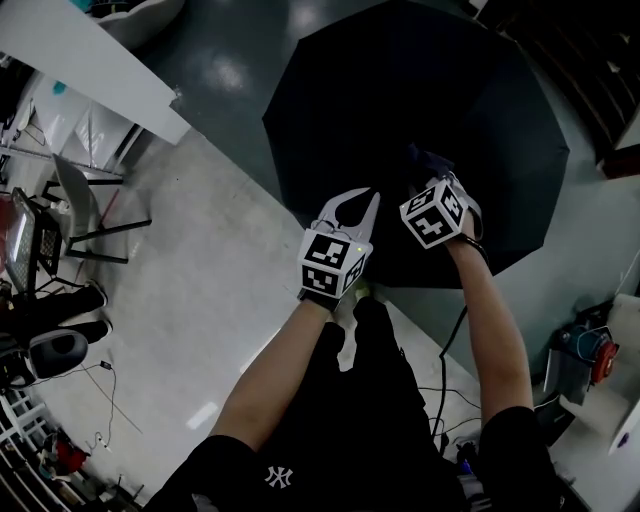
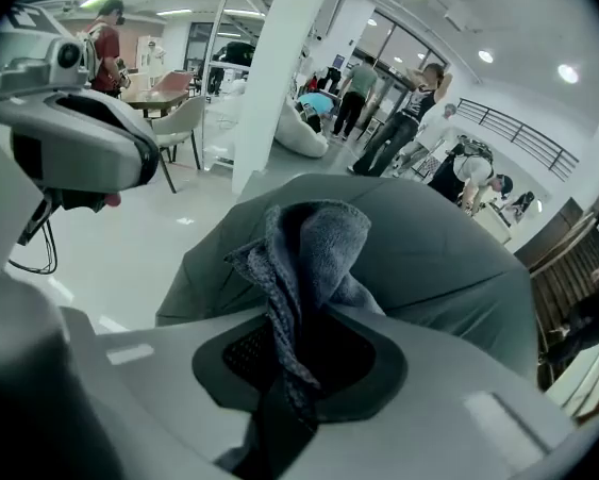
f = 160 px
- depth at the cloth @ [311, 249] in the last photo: 9.3 cm
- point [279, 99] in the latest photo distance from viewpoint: 81.2 cm
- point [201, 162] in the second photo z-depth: 140.3 cm
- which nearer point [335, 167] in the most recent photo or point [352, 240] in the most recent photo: point [352, 240] in the most recent photo
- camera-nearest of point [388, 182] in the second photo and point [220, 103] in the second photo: point [388, 182] in the second photo
